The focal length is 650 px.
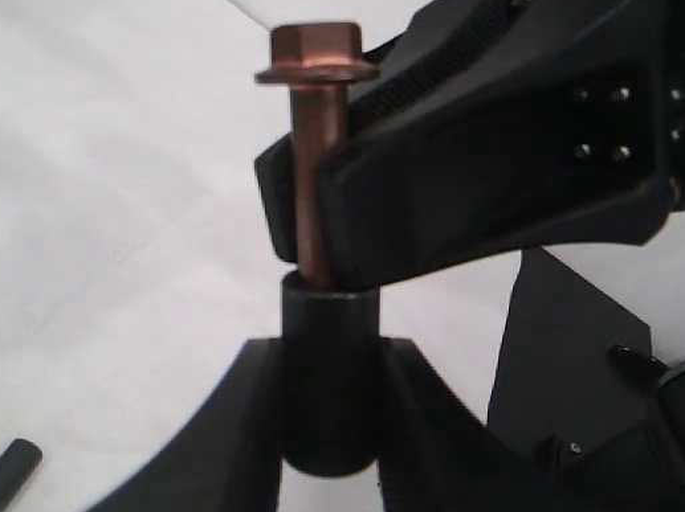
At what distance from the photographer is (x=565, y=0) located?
121 millimetres

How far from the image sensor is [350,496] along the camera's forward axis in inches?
16.85

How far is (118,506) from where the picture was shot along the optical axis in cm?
6.9

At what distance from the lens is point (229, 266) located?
50.0 cm

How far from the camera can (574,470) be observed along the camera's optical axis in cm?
49.6

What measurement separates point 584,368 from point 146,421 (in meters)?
0.422

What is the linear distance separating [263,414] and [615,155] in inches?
3.18

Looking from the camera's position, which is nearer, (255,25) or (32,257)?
(32,257)

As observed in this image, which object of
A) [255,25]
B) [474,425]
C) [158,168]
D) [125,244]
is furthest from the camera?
[255,25]

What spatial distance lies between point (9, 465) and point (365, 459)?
0.915 feet

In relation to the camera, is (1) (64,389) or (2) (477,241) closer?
(2) (477,241)

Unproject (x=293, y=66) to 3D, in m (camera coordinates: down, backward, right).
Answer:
(-0.027, -0.093, -0.007)

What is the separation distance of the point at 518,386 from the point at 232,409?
0.515 m

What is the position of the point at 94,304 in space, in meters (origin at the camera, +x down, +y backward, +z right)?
(0.031, -0.421, -0.159)

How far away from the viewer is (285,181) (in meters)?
0.115

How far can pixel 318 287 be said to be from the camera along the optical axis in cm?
10.7

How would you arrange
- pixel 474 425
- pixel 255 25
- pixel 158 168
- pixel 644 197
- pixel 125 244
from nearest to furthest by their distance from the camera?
pixel 474 425, pixel 644 197, pixel 125 244, pixel 158 168, pixel 255 25

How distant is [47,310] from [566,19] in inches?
14.57

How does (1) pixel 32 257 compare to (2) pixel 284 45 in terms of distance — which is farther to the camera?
(1) pixel 32 257

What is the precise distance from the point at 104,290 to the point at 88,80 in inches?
8.85

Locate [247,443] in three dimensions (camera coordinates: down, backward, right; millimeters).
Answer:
(23, -83, -12)

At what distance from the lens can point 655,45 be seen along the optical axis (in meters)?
0.114

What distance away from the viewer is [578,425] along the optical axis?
57.7 centimetres
